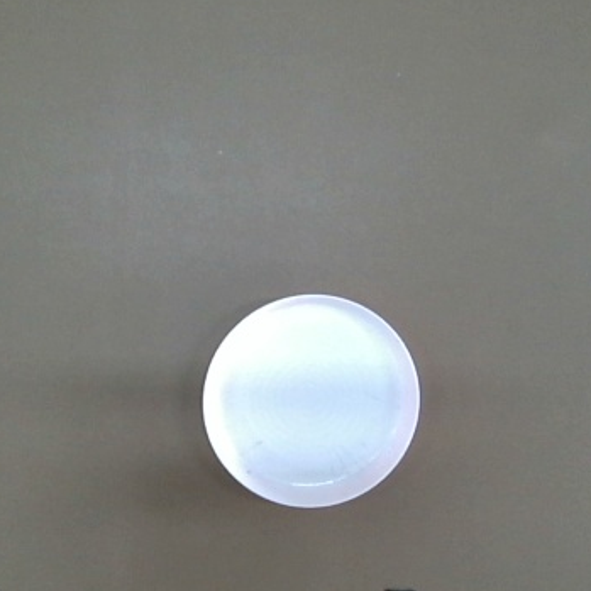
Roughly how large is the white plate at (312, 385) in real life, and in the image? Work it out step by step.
Physical size ≈ 18.3 cm
Edge pixels: (204, 401), (419, 401)
Size in the image = 419 - 204 = 215 px
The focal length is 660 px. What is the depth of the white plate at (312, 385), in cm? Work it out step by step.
Depth = focal length * physical size / size in the image = 660 * 18.3 / 215 = 56.2 cm
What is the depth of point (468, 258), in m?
0.558
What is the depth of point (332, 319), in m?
0.556
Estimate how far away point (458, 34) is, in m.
0.531
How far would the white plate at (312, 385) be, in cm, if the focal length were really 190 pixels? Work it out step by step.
Depth = focal length * physical size / size in the image = 190 * 18.3 / 215 = 16.2 cm
